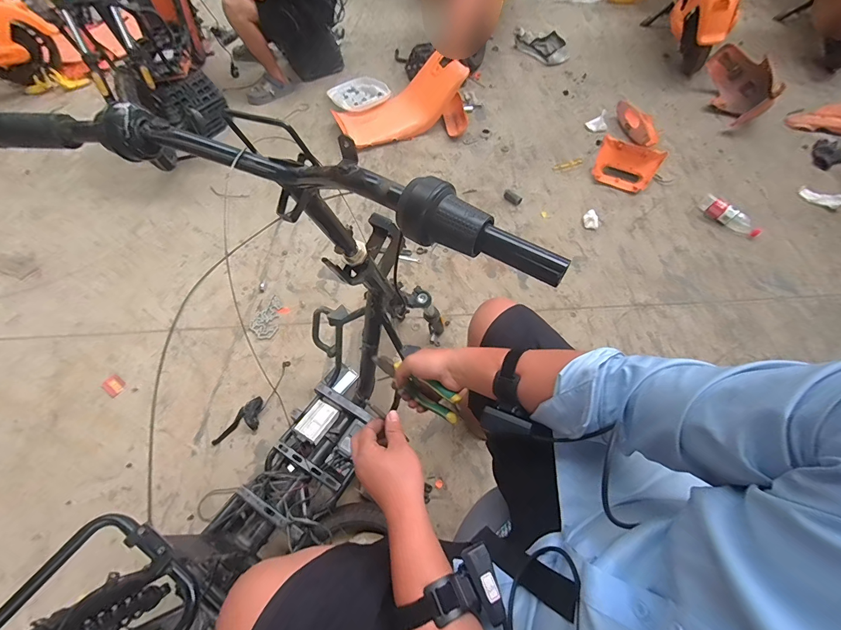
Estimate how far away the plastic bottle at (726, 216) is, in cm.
137.8
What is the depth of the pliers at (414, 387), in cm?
61.6
